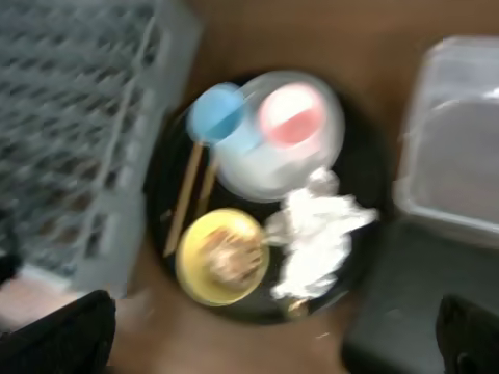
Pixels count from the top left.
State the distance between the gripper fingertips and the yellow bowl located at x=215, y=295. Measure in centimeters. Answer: 38.4 centimeters
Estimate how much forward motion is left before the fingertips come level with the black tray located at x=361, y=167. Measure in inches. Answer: 14.1 inches
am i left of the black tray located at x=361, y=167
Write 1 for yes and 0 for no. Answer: 1
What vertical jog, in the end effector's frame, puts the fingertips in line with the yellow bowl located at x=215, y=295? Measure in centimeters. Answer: down: 25.1 centimeters
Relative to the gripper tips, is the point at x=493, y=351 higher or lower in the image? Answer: lower
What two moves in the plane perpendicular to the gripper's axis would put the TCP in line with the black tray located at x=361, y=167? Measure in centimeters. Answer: right: 11.7 centimeters, down: 9.7 centimeters
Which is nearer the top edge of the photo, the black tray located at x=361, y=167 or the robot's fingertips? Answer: the black tray located at x=361, y=167
